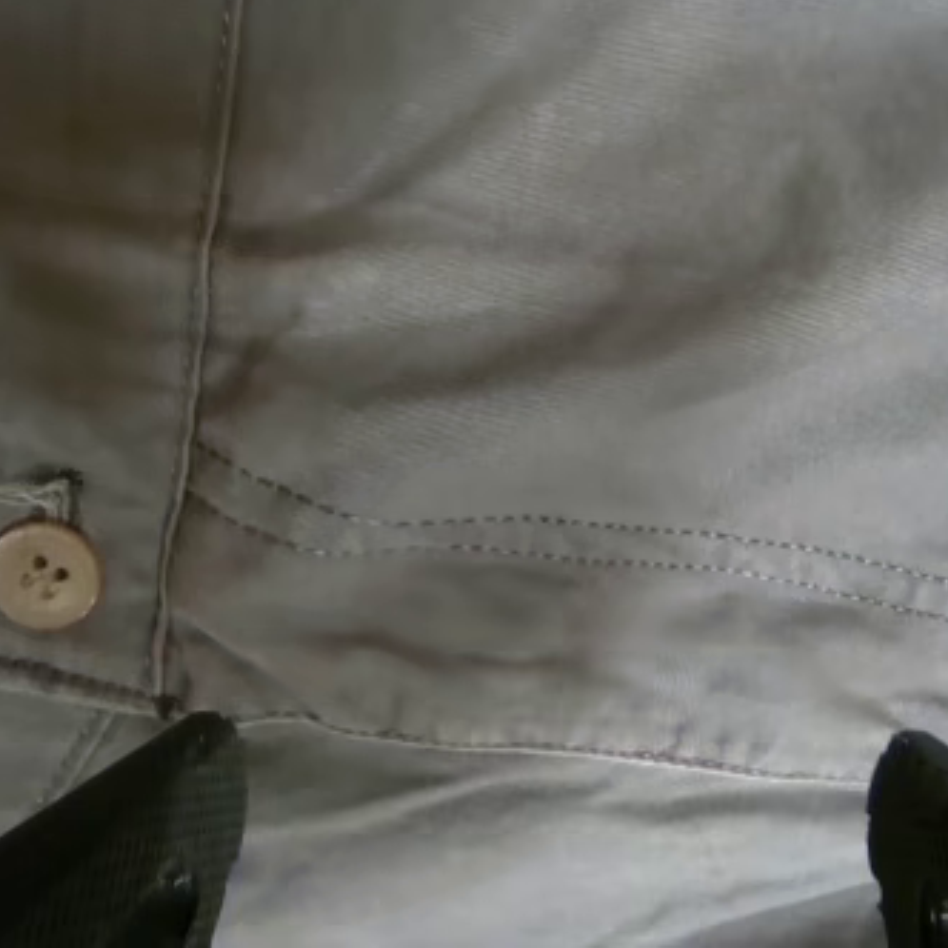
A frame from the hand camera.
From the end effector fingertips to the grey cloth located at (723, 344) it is 7.9 centimetres.
